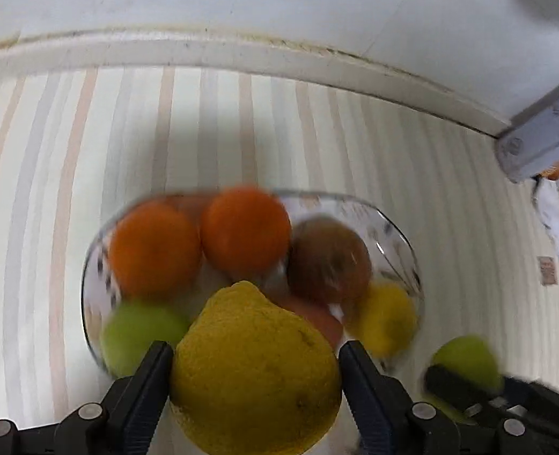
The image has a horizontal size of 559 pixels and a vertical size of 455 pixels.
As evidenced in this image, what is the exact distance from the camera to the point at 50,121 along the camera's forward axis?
0.807 ft

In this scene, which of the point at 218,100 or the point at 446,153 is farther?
the point at 446,153

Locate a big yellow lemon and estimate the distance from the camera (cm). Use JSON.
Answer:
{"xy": [255, 377], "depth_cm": 8.4}

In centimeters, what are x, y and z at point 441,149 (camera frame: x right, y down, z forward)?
(21.8, -10.8, 39.6)

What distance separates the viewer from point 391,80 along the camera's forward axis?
0.355 meters

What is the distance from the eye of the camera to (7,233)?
0.673 feet

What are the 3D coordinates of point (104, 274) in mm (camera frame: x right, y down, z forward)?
(-123, 31, 207)

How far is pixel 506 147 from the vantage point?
42.7 centimetres

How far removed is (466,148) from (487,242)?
0.464 feet

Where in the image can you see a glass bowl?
(404, 244)

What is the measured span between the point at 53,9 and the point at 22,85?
0.310ft

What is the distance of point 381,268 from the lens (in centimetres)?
29.0

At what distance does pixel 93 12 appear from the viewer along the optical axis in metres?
0.221

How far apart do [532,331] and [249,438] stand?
0.490m

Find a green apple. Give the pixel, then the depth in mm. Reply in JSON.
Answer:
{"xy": [140, 334], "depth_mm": 168}

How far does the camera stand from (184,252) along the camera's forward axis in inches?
7.84

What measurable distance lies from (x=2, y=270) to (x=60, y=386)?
4.19 inches

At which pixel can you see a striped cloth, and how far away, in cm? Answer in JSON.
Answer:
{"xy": [37, 216], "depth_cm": 21.9}

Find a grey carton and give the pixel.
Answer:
(552, 136)

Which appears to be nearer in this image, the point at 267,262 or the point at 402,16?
the point at 267,262

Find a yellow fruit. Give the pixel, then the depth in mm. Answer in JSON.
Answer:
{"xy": [387, 318], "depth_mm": 222}

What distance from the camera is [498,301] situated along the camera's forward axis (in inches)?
13.84

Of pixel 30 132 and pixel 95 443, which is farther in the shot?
pixel 30 132
